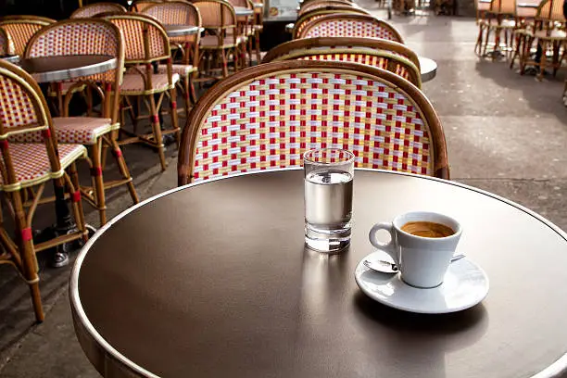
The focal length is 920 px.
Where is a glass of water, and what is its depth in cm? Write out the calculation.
Location: (328, 198)
Opposite edges: (327, 251), (329, 148)
Span in pixels = √((329 − 327)² + (251 − 148)²) = 103 px
Actual span ≈ 10.7 cm
Depth = focal length × actual span ÷ span in pixels = 920 × 10.7 ÷ 103 = 95.6 cm
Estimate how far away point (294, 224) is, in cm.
101.8
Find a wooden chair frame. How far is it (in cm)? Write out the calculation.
Location: (310, 68)
Opposite edges: (192, 110), (431, 107)
Span in pixels = √((431 − 192)² + (110 − 107)²) = 239 px
Actual span ≈ 36.1 cm
Depth = focal length × actual span ÷ span in pixels = 920 × 36.1 ÷ 239 = 139.0 cm
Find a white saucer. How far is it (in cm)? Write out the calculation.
Location: (426, 300)
Opposite edges: (360, 289), (487, 289)
Span in pixels = 487 − 360 = 127 px
Actual span ≈ 11.8 cm
Depth = focal length × actual span ÷ span in pixels = 920 × 11.8 ÷ 127 = 85.5 cm
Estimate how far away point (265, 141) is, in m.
1.475
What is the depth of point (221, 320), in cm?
83.6
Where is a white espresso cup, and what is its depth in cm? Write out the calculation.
Location: (419, 248)
Opposite edges: (372, 226), (449, 263)
Span in pixels = √((449 − 372)² + (263 − 226)²) = 85 px
Actual span ≈ 7.9 cm
Depth = focal length × actual span ÷ span in pixels = 920 × 7.9 ÷ 85 = 85.5 cm
